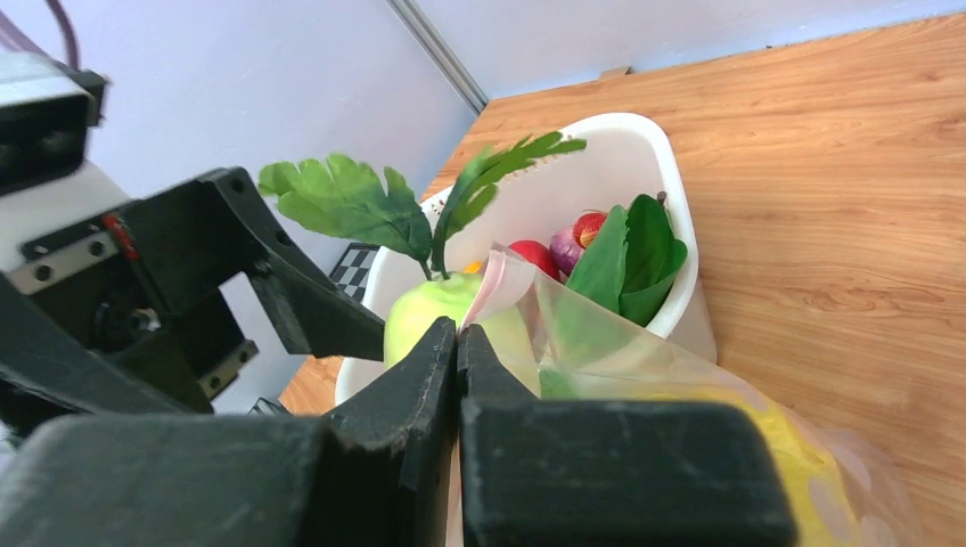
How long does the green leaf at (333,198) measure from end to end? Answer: Around 7.2 cm.
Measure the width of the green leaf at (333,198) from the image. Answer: Around 3.1 cm.
